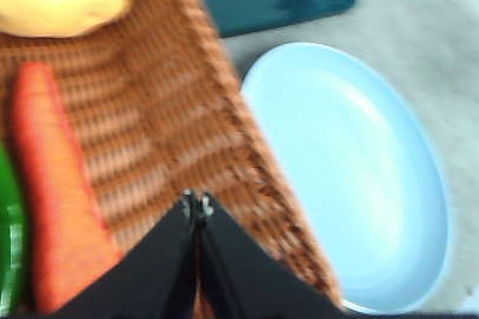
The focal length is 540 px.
Is a rightward sweep from the image centre the one that risks meeting the red-orange carrot at 54,186?
(A) yes
(B) no
B
If this photo were rotated a quarter turn anticlockwise, which part would the brown wicker basket at 166,113 end up in, bottom or top?
(A) bottom
(B) top
A
To centre the red-orange carrot at 54,186 in a zoomed-in view, which direction should the view window pan, left or right?
(A) left
(B) right
A
